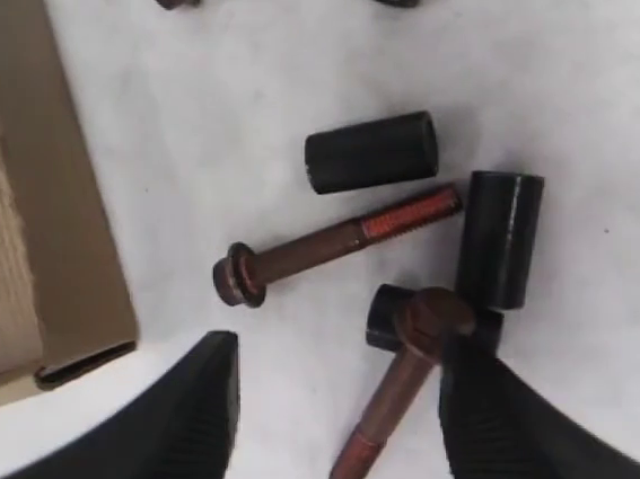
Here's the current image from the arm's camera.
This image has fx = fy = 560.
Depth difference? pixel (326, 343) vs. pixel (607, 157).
0.028 metres
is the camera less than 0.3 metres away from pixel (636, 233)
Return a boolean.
true
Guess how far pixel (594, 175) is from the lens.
0.140 metres
